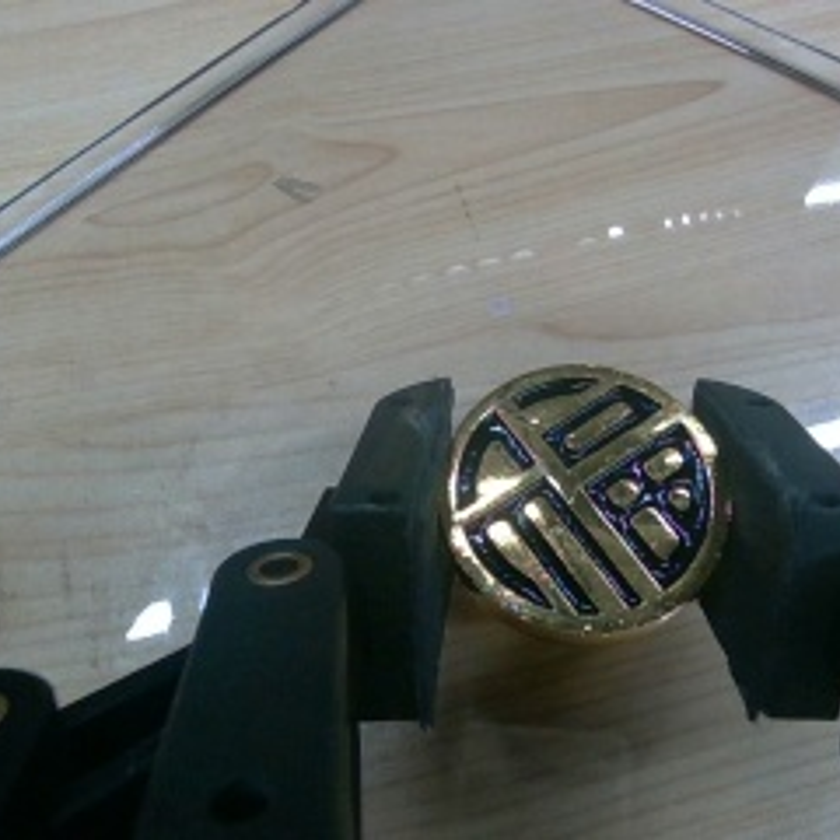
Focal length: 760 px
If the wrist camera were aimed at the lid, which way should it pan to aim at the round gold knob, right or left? right
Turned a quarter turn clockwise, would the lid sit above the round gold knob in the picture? yes
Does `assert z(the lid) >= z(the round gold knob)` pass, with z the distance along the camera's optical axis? yes
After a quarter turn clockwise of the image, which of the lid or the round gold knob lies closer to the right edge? the lid
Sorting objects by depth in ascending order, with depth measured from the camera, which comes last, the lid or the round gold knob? the lid
